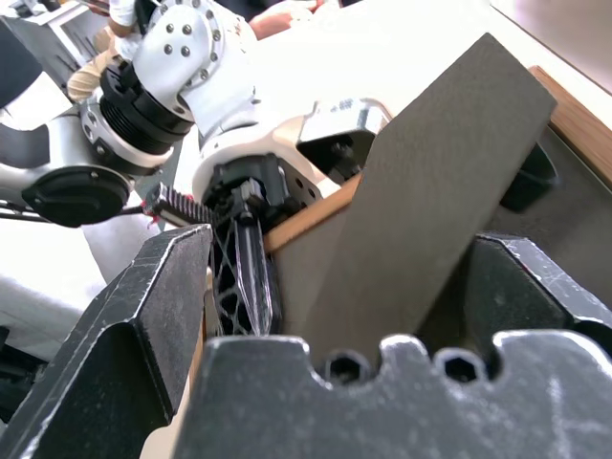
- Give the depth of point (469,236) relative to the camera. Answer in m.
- 0.095 m or so.
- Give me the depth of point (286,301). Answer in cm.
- Around 14.4 cm.
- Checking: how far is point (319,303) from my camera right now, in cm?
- About 12.1 cm from the camera.
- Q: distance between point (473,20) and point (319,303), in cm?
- roughly 43.0 cm
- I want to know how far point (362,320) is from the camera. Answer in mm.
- Roughly 110 mm.
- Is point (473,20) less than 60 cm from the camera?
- yes
